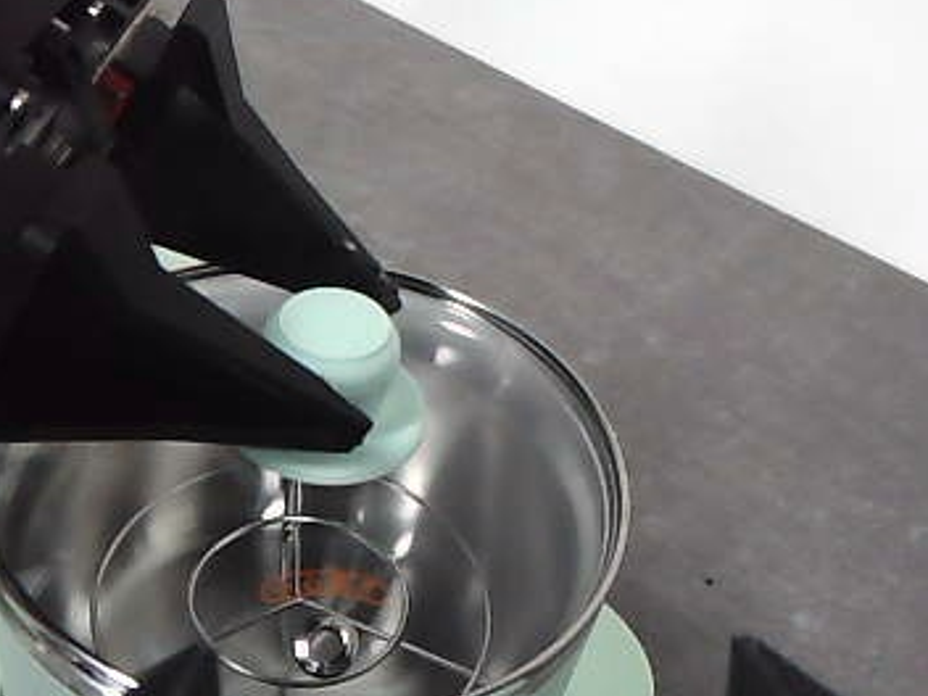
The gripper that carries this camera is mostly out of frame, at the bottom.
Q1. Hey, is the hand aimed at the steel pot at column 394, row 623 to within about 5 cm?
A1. no

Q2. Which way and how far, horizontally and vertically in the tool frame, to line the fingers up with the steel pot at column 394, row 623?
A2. left: 0.021 m / down: 0.099 m

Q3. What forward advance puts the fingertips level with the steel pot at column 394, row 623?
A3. 0.169 m

